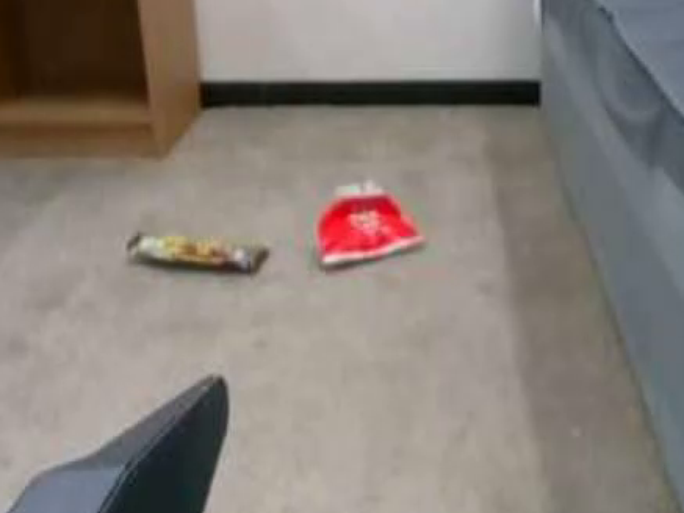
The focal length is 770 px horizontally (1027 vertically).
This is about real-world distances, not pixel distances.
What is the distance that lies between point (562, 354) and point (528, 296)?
0.139 m

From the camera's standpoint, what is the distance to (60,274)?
1.222 metres

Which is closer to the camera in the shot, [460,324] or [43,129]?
[460,324]

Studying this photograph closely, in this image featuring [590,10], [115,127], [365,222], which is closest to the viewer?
[590,10]

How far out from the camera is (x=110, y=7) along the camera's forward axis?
1871 millimetres

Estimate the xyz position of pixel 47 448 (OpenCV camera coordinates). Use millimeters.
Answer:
(-304, 153, 870)

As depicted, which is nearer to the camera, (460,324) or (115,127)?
(460,324)

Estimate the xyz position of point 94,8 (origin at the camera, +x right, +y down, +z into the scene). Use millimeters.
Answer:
(-547, -420, 1877)

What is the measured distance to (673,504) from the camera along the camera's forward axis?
2.301 ft

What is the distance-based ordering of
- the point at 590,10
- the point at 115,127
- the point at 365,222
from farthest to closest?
1. the point at 115,127
2. the point at 365,222
3. the point at 590,10

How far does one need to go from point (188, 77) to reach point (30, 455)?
1.068 meters

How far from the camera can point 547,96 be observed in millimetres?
1417

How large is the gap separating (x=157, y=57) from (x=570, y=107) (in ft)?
2.898

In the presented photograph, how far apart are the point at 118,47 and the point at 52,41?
0.478 ft

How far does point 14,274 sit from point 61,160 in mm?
465

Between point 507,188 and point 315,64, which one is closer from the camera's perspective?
point 507,188

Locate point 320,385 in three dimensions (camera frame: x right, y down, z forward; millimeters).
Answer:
(-23, 115, 927)

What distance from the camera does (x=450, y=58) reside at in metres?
1.850

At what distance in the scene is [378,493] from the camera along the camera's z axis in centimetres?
76.2

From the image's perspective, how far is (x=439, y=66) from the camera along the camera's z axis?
6.095ft

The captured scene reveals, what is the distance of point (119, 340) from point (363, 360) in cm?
32.2

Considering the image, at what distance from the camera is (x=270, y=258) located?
122.1 centimetres

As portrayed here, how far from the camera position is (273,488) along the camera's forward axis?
0.782 m
